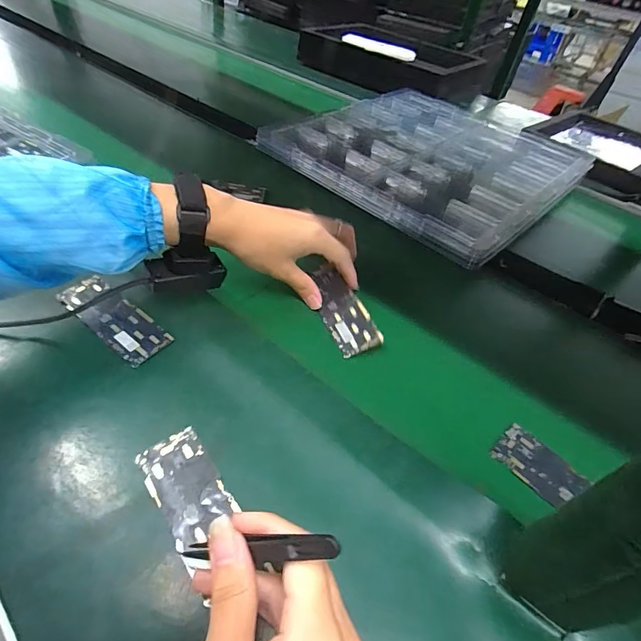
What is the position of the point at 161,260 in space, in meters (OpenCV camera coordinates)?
(-0.149, -0.056, 0.366)

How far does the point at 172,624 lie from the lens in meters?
0.234

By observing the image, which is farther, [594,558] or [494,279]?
[494,279]

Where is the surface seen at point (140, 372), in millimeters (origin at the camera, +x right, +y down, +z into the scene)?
(-157, 46, 339)

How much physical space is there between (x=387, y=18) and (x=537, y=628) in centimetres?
134.1

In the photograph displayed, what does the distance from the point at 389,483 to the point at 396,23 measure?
1.251 metres

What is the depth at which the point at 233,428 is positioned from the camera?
31.2cm

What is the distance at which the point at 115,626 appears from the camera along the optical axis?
0.229 metres

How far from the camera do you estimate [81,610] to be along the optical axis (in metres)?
0.231

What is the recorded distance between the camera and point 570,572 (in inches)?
8.04

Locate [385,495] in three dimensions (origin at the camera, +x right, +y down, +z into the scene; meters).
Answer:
(0.047, 0.127, 0.286)

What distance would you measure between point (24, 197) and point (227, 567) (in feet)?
0.874

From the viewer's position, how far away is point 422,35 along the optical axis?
1054 millimetres

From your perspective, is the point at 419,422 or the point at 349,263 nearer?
the point at 419,422

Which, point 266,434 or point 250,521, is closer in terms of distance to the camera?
point 250,521

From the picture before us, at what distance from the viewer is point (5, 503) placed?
0.857 feet

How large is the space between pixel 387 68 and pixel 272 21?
665 mm

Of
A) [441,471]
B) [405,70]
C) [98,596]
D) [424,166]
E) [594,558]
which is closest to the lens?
[594,558]

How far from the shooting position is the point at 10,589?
0.231m

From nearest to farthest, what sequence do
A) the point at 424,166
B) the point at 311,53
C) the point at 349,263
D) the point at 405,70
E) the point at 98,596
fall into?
1. the point at 98,596
2. the point at 349,263
3. the point at 424,166
4. the point at 405,70
5. the point at 311,53

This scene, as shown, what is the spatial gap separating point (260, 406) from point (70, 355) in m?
0.179

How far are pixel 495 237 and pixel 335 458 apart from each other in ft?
1.154

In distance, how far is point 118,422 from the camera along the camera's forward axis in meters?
0.309
